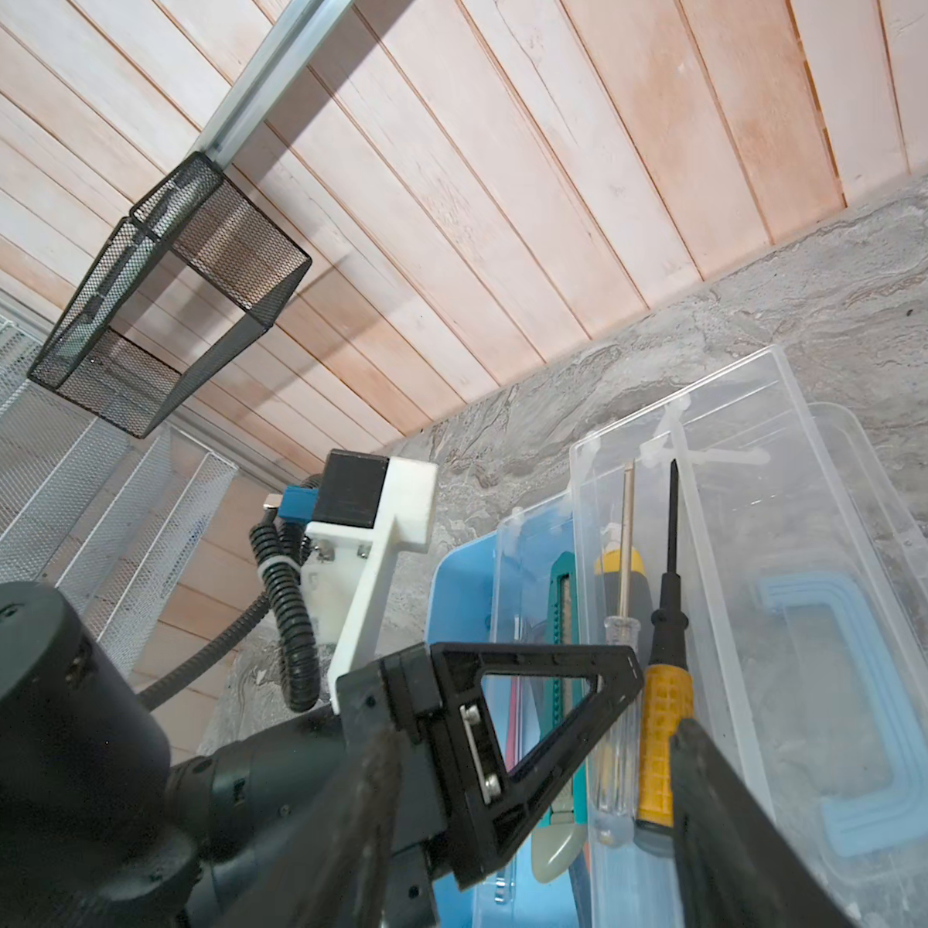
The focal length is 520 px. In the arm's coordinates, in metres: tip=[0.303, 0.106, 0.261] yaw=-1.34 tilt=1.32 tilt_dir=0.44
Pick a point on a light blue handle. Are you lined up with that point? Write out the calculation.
Light blue handle: pixel (899, 723)
Spot straight below the gripper: (863, 897)
Error right in the picture ~ 0.044 m
Error up in the picture ~ 0.060 m
Picture right, in the arm's axes = (cos(yaw), sin(yaw)) = (cos(-1.34), sin(-1.34)) = (0.229, -0.973)
Picture up, in the arm's axes = (-sin(yaw), cos(yaw)) = (0.973, 0.229)
Move = error right * picture right + error up * picture up = 0.044 * (0.229, -0.973) + 0.060 * (0.973, 0.229) = (0.068, -0.029) m
New position = tip + move = (0.303, 0.106) + (0.068, -0.029) = (0.371, 0.077) m
Length of the move = sqrt(0.068**2 + (-0.029)**2) = 0.074 m
Lined up (within 0.02 m)? 0.074 >= 0.02, so no
